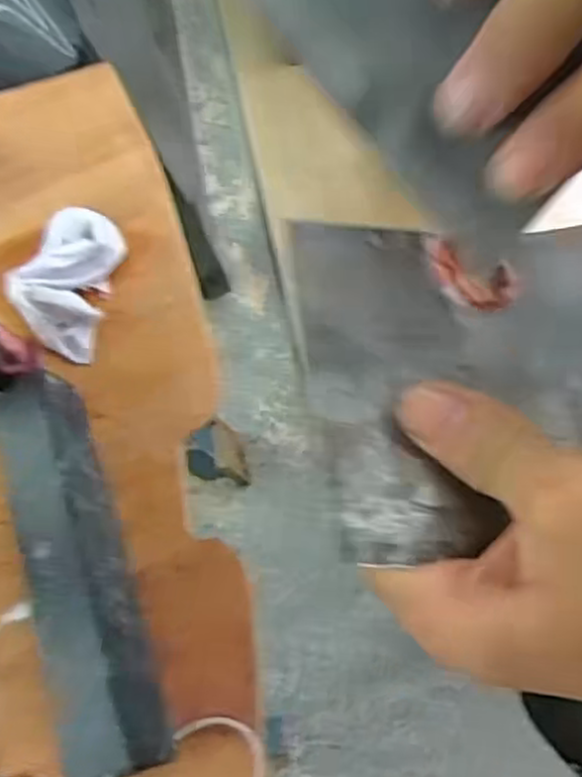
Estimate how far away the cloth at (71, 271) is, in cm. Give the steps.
Endpoints: (89, 208), (45, 347)
True size ≈ 13.4 cm
Size in the image = √((89 - 45)² + (347 - 208)²) = 146 px
Focal length ≈ 730 px
Depth = focal length × true size / size in the image = 730 × 13.4 / 146 = 67.0 cm
